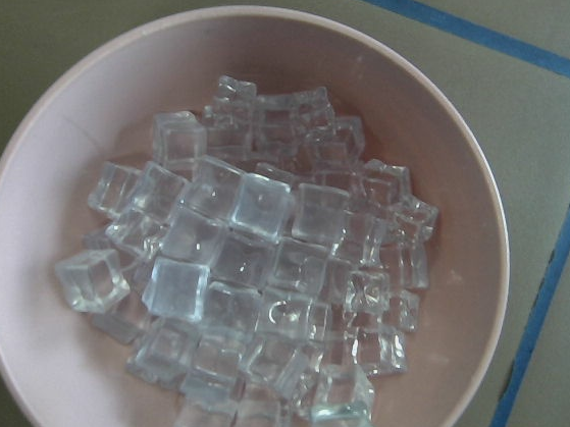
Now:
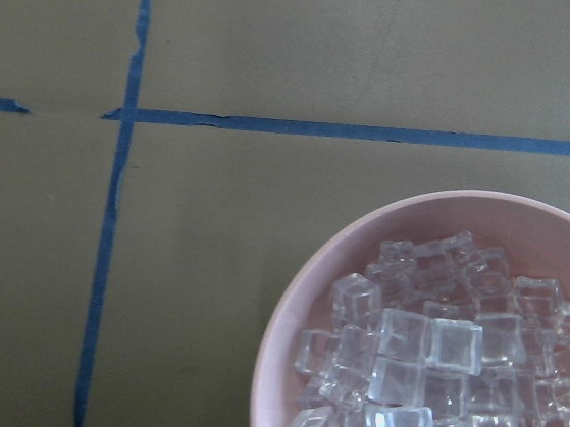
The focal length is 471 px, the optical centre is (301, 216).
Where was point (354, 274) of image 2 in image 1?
[186, 112]
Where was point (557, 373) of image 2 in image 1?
[381, 268]
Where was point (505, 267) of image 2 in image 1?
[358, 143]
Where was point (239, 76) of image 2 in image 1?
out of view
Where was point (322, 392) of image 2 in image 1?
[108, 233]
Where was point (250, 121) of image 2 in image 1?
out of view
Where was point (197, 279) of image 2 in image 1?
[8, 82]
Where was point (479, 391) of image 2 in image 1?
[288, 267]
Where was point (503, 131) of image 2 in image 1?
out of view
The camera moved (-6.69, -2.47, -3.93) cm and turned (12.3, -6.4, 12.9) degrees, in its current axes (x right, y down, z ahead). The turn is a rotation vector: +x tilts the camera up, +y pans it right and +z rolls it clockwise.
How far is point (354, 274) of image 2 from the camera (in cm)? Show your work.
Match in image 1: (186, 112)
Lens distortion: small
With the camera's turn undone = (186, 112) rotated by (-12.3, 6.4, -12.9) degrees = (234, 236)
Shift in x = 234 - 354 = -120 px
Pixels from centre = 234 - 301 = -67 px
Depth = (focal length · move right - pixels from centre · move ahead) / shift = (471 · (-6.69) - (-67) · (-3.93)) / (-120) = (-3150.99 - 263.31) / (-120) = -3414.3 / (-120) = 28.5 cm
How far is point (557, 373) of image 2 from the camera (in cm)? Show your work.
Match in image 1: (381, 268)
Lens distortion: small
With the camera's turn undone = (381, 268) rotated by (-12.3, 6.4, -12.9) degrees = (463, 349)
Shift in x = 463 - 557 = -94 px
Pixels from centre = 463 - 301 = 162 px
Depth = (focal length · move right - pixels from centre · move ahead) / shift = (471 · (-6.69) - 162 · (-3.93)) / (-94) = (-3150.99 - (-636.66)) / (-94) = -2514.33 / (-94) = 26.7 cm
